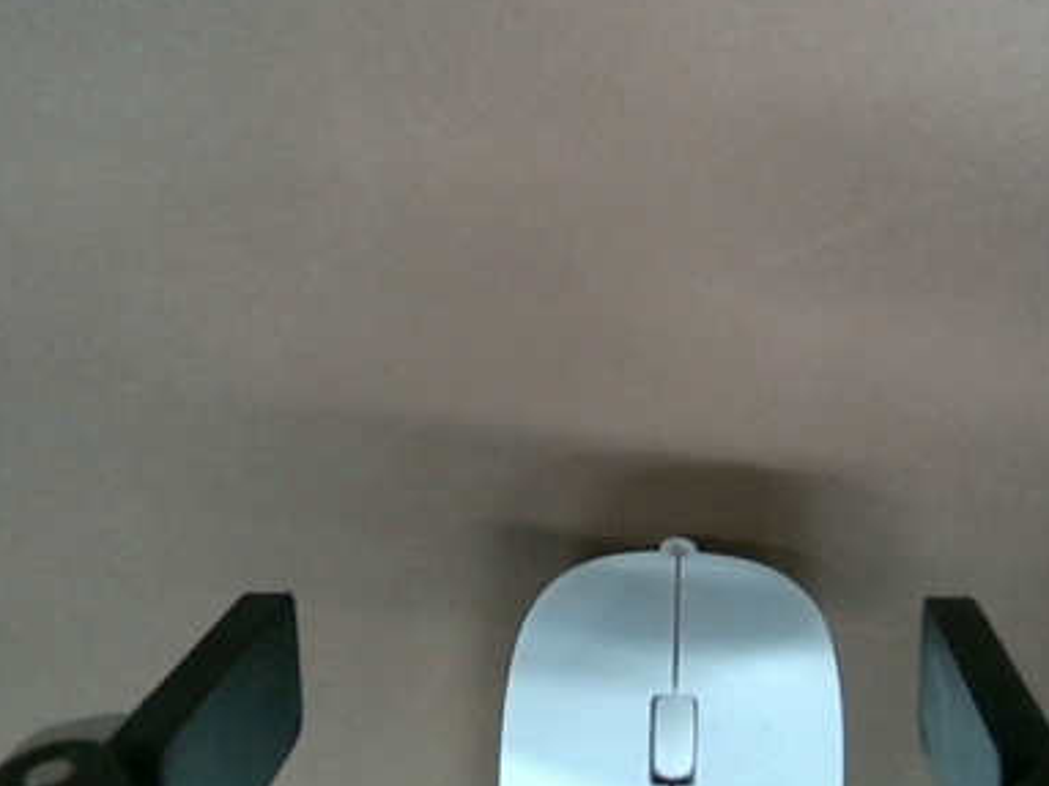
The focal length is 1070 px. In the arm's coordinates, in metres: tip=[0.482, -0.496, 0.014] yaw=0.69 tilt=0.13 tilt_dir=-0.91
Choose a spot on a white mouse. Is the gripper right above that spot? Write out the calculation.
White mouse: at (669, 740)
Spot straight below the gripper: (610, 656)
Offset right in the picture ≈ 0.008 m
Offset up in the picture ≈ -0.013 m
Picture right, in the arm's axes = (cos(yaw), sin(yaw)) = (cos(0.69), sin(0.69)) = (0.771, 0.637)
Picture up, in the arm's axes = (-sin(yaw), cos(yaw)) = (-0.637, 0.771)
Move = offset right * picture right + offset up * picture up = 0.008 * (0.771, 0.637) + (-0.013) * (-0.637, 0.771) = (0.014, -0.005) m
Target = tip + move = (0.482, -0.496) + (0.014, -0.005) = (0.496, -0.501) m
Length of the move = sqrt(0.014^2 + (-0.005)^2) = 0.015 m
Lined up (within 0.02 m)? 0.015 < 0.02, so yes
